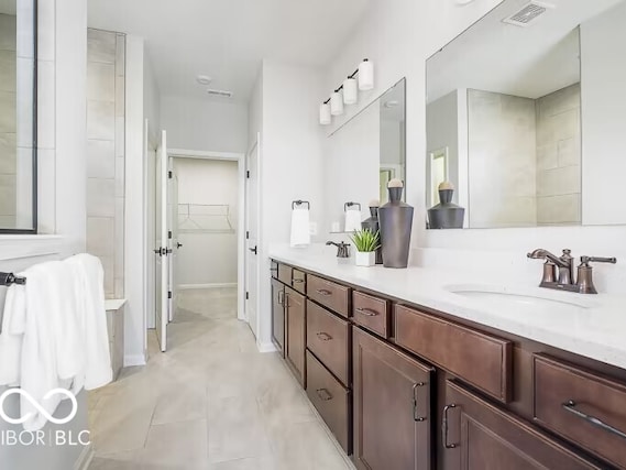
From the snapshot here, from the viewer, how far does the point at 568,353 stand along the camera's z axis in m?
0.62

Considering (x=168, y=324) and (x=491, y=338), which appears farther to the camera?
(x=168, y=324)

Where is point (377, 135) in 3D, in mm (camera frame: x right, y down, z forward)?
(450, -687, 2417)

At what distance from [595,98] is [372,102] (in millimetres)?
1539

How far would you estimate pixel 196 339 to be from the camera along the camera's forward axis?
137 inches

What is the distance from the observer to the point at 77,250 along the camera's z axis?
1459 millimetres

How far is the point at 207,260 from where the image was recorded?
6.79 metres

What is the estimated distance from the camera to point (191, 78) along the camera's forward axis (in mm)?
3576

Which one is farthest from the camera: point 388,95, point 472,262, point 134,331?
point 134,331

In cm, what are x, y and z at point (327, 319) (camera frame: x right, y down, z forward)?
(7, 42, 174)

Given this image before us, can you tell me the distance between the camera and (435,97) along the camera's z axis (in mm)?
1816

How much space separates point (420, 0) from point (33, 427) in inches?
96.5

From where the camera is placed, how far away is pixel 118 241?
113 inches

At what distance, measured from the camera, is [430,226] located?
1.85 meters

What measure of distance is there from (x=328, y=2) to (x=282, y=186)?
1474 mm

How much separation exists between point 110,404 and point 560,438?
2382mm

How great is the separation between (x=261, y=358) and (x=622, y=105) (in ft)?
9.06

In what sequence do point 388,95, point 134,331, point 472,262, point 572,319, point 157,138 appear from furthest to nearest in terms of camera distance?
point 157,138 > point 134,331 > point 388,95 > point 472,262 > point 572,319

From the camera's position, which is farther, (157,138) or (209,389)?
(157,138)

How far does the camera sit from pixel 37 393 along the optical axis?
86 cm

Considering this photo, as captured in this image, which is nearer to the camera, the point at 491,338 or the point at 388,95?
the point at 491,338

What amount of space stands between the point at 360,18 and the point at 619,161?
7.02ft

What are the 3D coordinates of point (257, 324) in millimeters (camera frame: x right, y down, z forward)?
(-520, 840, 3266)
